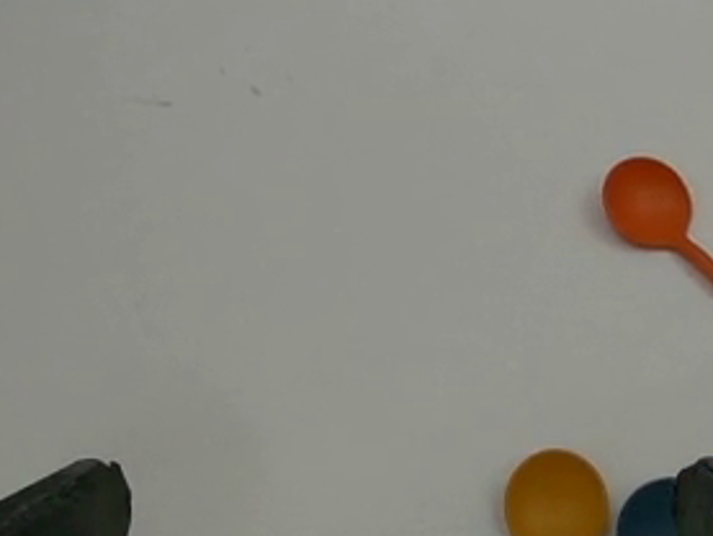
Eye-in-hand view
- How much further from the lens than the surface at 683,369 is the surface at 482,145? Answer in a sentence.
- The surface at 482,145 is 8.7 centimetres farther back.
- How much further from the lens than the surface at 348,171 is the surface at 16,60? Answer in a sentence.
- The surface at 16,60 is 8.5 centimetres farther back.
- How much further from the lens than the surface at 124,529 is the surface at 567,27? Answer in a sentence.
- The surface at 567,27 is 39.7 centimetres farther back.
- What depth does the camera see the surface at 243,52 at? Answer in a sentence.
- I'd estimate 57.4 centimetres.
